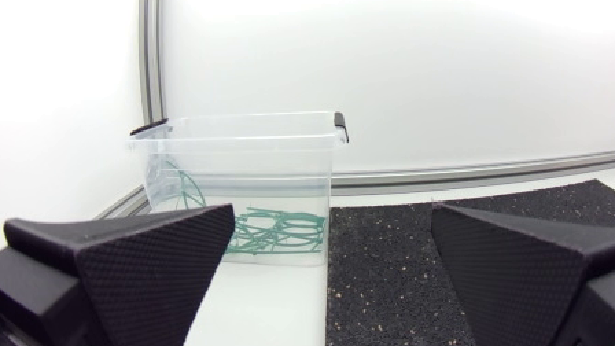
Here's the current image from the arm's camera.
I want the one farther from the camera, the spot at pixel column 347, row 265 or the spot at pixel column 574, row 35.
The spot at pixel column 574, row 35

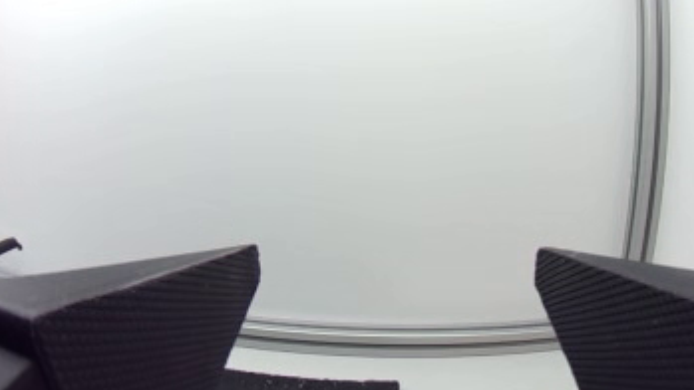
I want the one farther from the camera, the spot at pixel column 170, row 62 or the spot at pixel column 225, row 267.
The spot at pixel column 170, row 62

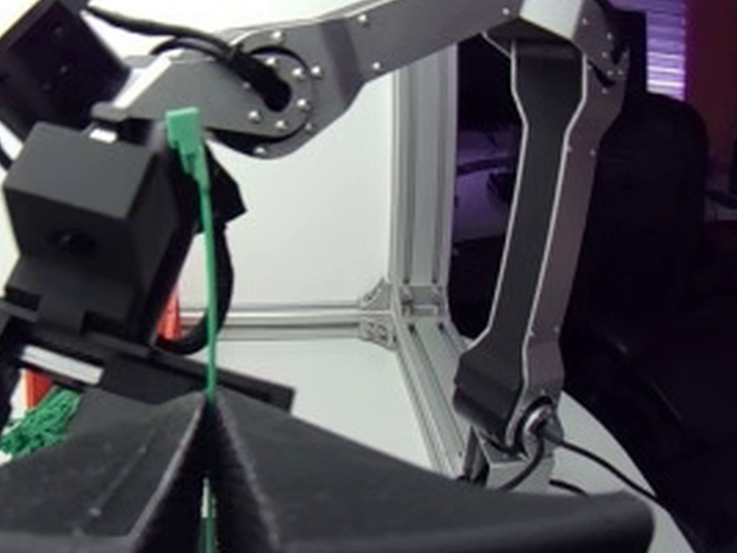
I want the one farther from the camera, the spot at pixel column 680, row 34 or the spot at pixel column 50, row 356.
The spot at pixel column 680, row 34

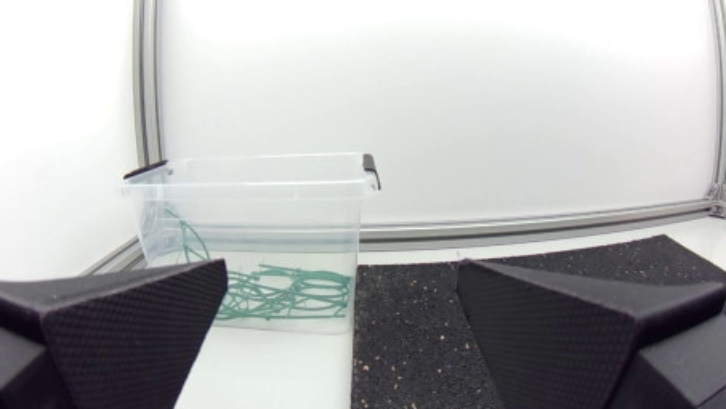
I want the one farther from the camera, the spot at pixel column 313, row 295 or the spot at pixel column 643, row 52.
The spot at pixel column 643, row 52

